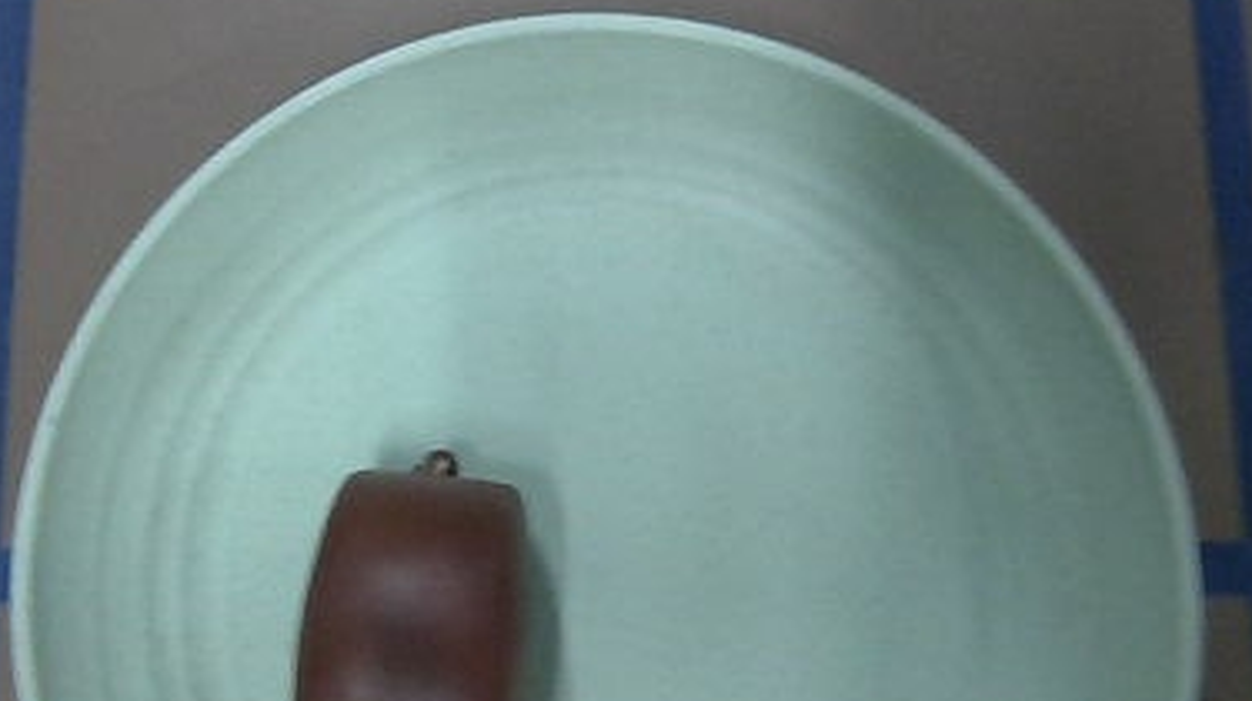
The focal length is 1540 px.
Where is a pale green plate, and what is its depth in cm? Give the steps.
Pixel: (822, 422)
Edge pixels: (15, 570), (1193, 570)
Apparent span = 1193 − 15 = 1178 px
True span ≈ 20.6 cm
Distance = focal length × true span / apparent span = 1540 × 20.6 / 1178 = 26.9 cm
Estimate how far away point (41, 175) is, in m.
0.307
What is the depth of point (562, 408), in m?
0.295
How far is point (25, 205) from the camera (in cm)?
30.6
